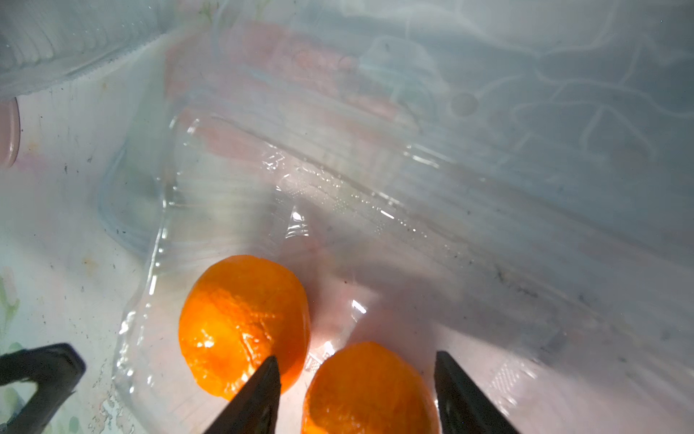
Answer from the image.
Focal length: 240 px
* **the orange at (244, 315) horizontal side vs hand:** left
* **left/right shift for the container at (389, 148) (centimeters; positive means left):** -1.8
* **fingers to the container at (389, 148) forward along the tool axis (centimeters):** 5.6
* **distance from camera to the orange at (244, 315) (centimeters):** 10.2
